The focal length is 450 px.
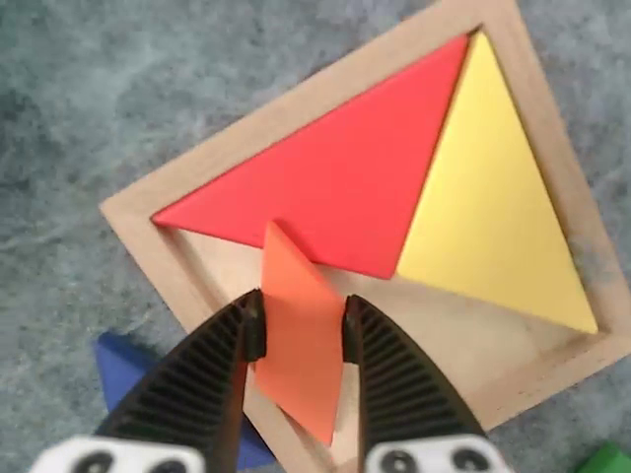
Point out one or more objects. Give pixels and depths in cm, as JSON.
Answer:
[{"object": "large yellow triangle", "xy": [493, 217], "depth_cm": 13.6}, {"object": "large red triangle", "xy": [335, 186], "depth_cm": 12.9}, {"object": "square wooden tray", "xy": [164, 263], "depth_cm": 12.9}]

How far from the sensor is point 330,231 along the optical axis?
0.433 feet

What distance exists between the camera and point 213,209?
128mm

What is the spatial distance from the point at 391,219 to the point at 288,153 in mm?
36

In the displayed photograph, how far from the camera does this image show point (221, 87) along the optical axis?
127 millimetres

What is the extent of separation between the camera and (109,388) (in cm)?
13.3

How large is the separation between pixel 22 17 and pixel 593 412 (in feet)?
0.724

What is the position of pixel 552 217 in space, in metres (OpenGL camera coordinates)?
(0.074, 0.004, -0.137)

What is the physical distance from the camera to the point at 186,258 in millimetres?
135

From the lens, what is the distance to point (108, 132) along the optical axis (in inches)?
5.03

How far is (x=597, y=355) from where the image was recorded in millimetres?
148

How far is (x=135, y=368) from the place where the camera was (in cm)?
13.2

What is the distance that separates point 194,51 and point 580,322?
5.70 inches

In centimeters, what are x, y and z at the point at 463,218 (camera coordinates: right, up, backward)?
(4.6, 0.4, -13.5)

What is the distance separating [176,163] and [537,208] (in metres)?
0.107
